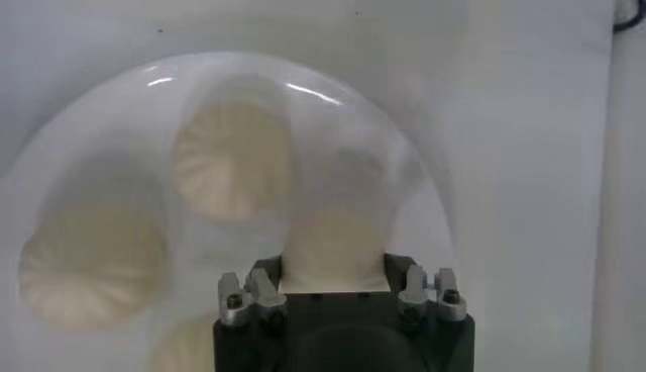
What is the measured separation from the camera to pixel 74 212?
0.723 ft

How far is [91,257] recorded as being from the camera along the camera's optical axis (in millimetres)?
213

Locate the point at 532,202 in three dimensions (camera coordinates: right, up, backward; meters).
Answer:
(0.185, -0.011, -0.299)

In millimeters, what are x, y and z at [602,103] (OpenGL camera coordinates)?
(262, 82, -315)

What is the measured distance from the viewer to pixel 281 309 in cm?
14.7

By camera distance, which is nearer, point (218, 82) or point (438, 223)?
point (218, 82)

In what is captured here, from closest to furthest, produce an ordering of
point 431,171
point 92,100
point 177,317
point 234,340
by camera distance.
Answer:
point 234,340, point 92,100, point 177,317, point 431,171

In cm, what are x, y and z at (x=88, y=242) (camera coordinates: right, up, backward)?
(-15.5, -3.4, -21.5)

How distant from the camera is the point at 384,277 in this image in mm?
232

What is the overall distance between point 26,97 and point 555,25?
43.9cm

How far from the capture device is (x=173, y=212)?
0.791ft

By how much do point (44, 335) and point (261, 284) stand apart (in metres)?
0.175

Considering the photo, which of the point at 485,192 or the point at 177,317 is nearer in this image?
the point at 177,317

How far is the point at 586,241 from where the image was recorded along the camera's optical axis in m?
0.308

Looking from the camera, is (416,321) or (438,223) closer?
(416,321)

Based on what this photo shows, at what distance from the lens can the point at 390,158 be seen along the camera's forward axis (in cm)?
26.0

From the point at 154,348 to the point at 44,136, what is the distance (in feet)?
0.520

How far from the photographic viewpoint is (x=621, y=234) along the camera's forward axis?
1.027ft

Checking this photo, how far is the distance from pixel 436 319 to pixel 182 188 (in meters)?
0.189

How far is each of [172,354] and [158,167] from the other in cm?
13.3

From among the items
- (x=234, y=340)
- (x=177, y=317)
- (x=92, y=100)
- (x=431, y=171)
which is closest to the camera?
(x=234, y=340)

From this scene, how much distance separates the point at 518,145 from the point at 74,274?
1.165 feet

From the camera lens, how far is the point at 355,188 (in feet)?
0.852
